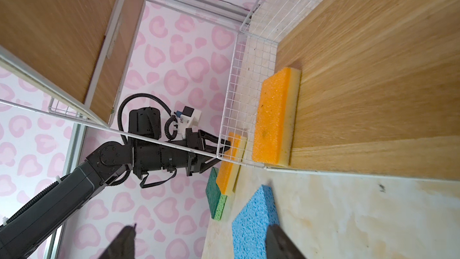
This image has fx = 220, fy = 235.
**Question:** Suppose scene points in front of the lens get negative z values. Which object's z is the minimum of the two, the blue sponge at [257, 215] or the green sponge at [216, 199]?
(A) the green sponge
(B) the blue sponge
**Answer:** (A) the green sponge

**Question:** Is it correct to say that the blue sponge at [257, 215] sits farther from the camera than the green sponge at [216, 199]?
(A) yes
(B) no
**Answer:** (B) no

